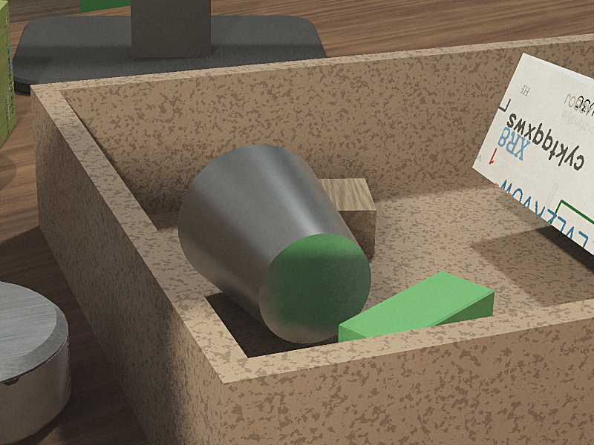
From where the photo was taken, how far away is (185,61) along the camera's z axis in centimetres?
90.3

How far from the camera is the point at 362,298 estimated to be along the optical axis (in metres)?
0.53

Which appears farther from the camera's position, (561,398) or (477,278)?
(477,278)

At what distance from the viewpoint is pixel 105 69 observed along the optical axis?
2.898 feet

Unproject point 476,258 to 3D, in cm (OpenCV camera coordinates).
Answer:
(8.7, 1.8, 63.5)

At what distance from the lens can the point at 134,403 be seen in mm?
503

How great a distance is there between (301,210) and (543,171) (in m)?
0.13

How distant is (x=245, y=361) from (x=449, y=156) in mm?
359

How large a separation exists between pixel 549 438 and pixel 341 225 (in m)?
0.13

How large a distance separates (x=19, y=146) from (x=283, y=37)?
0.864 feet

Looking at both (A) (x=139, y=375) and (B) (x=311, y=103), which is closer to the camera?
(A) (x=139, y=375)

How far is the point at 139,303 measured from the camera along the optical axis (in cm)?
47.4

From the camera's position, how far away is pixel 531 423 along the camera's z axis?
0.43 meters

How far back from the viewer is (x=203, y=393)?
1.331 feet

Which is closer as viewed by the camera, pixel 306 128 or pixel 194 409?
pixel 194 409

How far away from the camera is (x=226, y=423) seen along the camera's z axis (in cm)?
38.8

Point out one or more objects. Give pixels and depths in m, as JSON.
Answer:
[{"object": "cup", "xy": [274, 242], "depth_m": 0.516}]

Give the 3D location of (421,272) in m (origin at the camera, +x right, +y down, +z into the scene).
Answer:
(0.059, 0.024, 0.620)
